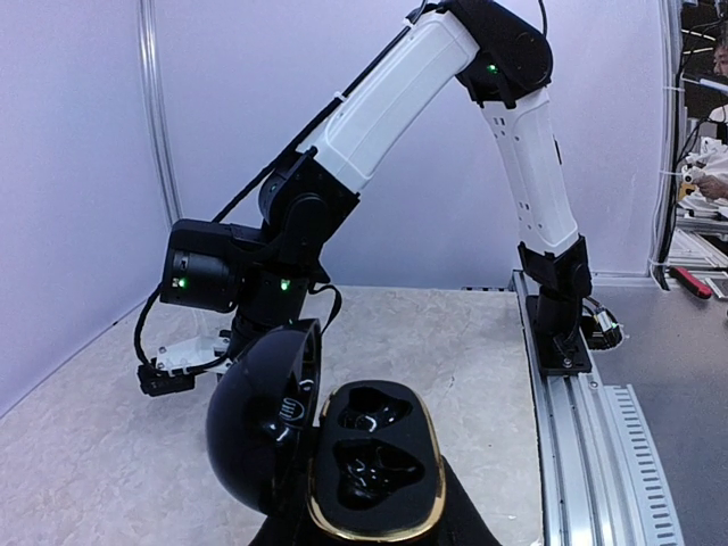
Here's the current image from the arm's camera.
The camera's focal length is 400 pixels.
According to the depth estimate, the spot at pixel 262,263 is 31.1cm from the camera.
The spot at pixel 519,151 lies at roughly 37.6cm from the camera.
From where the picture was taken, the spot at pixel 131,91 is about 69.0cm away.
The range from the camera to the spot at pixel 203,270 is 29.8cm.
